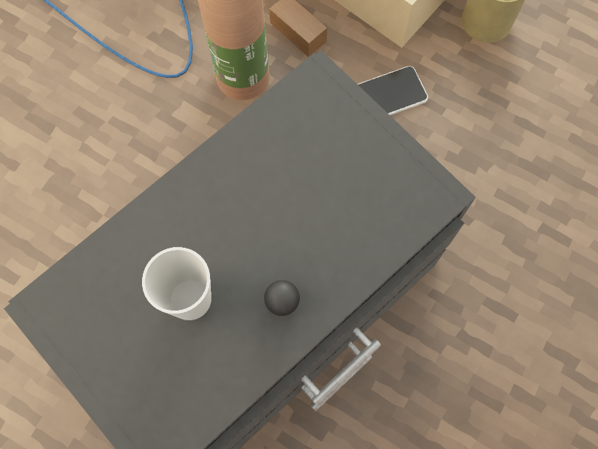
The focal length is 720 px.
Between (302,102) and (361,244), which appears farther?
(302,102)

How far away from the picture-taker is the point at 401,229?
0.85 m

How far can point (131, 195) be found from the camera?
1128 millimetres

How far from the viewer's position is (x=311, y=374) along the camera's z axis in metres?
0.93

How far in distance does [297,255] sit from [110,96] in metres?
0.52

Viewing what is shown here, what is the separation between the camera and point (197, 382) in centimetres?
79.4

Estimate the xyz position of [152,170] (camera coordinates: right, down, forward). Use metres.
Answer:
(-0.231, -0.086, 1.141)

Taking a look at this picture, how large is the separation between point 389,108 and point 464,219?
0.22 meters

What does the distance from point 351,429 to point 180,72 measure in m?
0.63

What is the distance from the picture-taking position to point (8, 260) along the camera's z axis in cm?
109.7

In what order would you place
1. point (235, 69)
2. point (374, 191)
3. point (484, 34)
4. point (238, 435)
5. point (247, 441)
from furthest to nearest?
point (484, 34), point (235, 69), point (247, 441), point (374, 191), point (238, 435)

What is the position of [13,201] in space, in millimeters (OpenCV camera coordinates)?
(-447, -36, 1126)

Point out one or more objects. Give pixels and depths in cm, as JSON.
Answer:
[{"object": "cup", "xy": [178, 283], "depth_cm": 82.1}, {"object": "block", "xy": [298, 25], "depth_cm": 117.0}, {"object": "ball", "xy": [282, 298], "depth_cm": 78.2}]

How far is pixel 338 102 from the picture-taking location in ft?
2.94

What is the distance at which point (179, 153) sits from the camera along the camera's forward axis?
1.15 meters

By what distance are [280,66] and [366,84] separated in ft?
0.48

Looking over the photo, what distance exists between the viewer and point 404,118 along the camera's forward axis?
3.826 feet

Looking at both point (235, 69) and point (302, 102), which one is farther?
point (235, 69)
